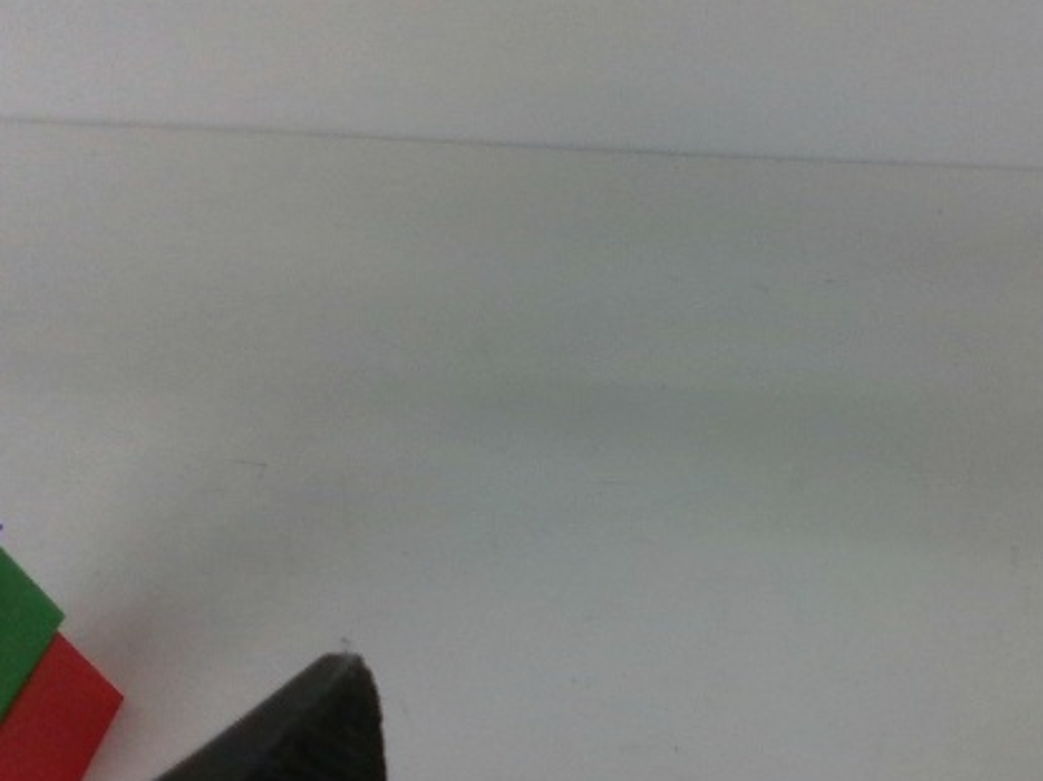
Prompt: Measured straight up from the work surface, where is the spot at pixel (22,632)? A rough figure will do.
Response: about 7 centimeters

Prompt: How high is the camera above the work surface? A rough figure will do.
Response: about 37 centimeters

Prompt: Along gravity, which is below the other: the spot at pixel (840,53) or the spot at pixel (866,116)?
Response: the spot at pixel (866,116)

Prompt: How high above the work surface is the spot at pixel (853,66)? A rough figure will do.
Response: about 6 centimeters

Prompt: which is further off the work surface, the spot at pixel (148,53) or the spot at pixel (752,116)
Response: the spot at pixel (148,53)

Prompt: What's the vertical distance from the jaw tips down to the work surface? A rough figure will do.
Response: about 26 centimeters

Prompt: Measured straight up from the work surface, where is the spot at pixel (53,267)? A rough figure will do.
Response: about 0 centimeters

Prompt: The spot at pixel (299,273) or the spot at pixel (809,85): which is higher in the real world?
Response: the spot at pixel (809,85)

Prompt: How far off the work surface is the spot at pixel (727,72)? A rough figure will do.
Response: about 5 centimeters

